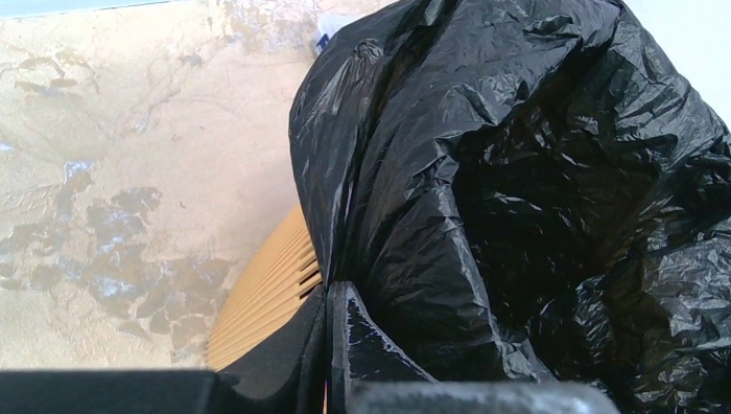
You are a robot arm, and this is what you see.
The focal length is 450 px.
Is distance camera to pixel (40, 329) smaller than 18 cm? No
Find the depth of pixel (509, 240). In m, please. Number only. 0.32
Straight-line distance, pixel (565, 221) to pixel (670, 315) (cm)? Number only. 8
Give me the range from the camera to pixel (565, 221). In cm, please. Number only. 30
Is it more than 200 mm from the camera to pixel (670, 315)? Yes
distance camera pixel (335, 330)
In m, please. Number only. 0.11
